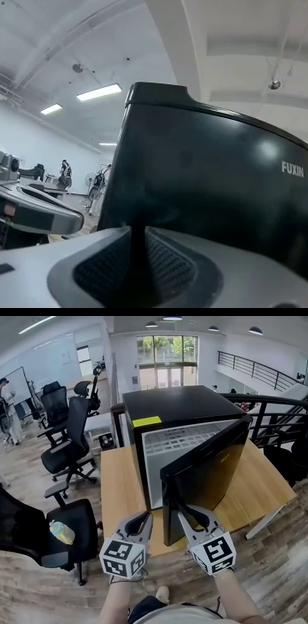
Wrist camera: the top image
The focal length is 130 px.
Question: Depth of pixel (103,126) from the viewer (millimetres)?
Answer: Roughly 5969 millimetres.

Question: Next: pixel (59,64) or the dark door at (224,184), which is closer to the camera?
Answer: The dark door at (224,184).

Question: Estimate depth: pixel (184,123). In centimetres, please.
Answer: Roughly 12.6 centimetres.

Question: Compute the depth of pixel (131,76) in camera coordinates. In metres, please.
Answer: Roughly 3.137 metres.

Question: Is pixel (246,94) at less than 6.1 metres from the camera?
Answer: Yes.

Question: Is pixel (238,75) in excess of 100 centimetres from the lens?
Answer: Yes.

